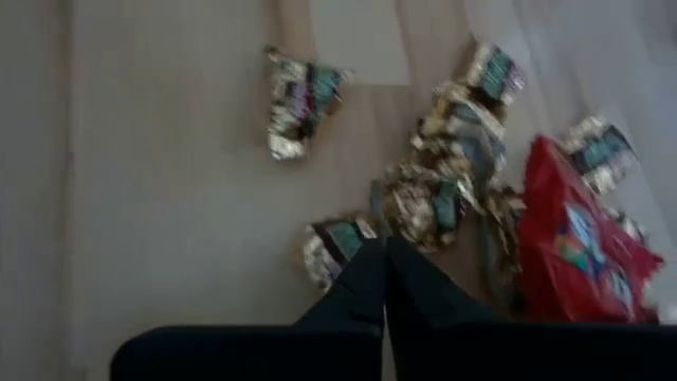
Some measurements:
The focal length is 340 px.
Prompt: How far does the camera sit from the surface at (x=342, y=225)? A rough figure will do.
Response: 12 cm.

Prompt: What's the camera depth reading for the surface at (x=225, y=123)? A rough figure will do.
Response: 13 cm.

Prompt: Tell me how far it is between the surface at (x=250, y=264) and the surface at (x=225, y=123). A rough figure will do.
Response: 5 cm.

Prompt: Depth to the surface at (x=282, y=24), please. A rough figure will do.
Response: 15 cm.

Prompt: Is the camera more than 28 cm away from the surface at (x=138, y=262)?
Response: No.

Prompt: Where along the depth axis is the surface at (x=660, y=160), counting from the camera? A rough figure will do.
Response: 18 cm.

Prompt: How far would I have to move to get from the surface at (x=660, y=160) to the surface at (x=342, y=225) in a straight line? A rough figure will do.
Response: 18 cm.

